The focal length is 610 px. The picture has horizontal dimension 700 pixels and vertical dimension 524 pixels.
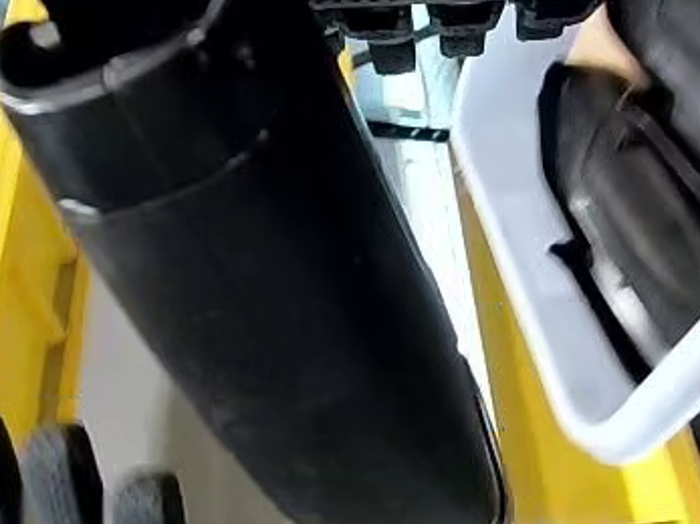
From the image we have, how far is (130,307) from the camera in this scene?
0.213ft

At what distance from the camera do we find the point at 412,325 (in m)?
0.072

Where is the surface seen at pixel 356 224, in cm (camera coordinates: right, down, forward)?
(0.1, -0.4, 6.3)

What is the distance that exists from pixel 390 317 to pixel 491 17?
0.063 metres

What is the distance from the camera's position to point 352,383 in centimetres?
7.1

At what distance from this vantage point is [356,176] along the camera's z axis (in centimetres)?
6.2

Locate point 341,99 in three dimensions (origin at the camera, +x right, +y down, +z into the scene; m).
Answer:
(-0.001, -0.016, 0.061)

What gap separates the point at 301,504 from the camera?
83 millimetres

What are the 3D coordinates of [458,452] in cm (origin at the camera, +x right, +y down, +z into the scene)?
(1.5, 2.6, 8.4)

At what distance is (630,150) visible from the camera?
1.511 ft

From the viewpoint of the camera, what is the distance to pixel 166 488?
0.167 m

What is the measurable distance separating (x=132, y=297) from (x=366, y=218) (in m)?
0.025

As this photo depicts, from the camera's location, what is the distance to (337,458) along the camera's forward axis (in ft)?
0.251

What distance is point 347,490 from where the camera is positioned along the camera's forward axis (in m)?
0.080

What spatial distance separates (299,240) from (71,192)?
0.067ft

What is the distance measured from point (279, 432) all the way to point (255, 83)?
40mm

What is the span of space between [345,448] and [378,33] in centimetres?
7.2
